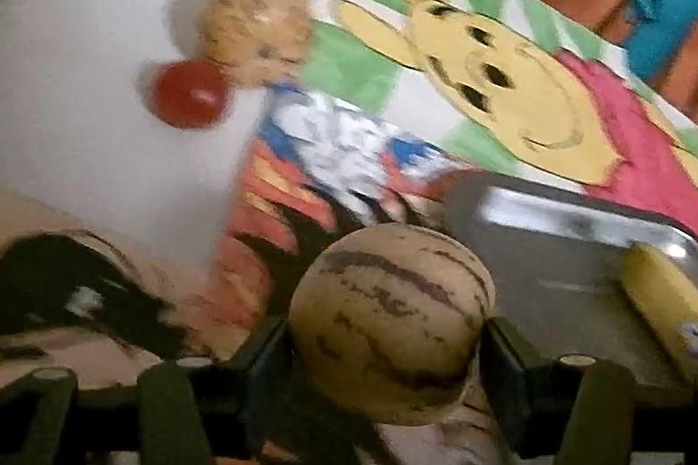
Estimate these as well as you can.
The small red fruit at pixel (189, 94), the striped round fruit at pixel (390, 310): which is bigger in real life?
Answer: the striped round fruit
Would a person carrying the striped round fruit at pixel (390, 310) over to the small red fruit at pixel (189, 94) have to move it toward the right or the left side of the photo?
Answer: left
The small red fruit at pixel (189, 94) remains still. In the picture, must the striped round fruit at pixel (390, 310) travel down or up to get to it?
Answer: up
If someone dragged the striped round fruit at pixel (390, 310) to the small red fruit at pixel (189, 94), would that drag bring the object closer to the camera or farther from it?
Answer: farther
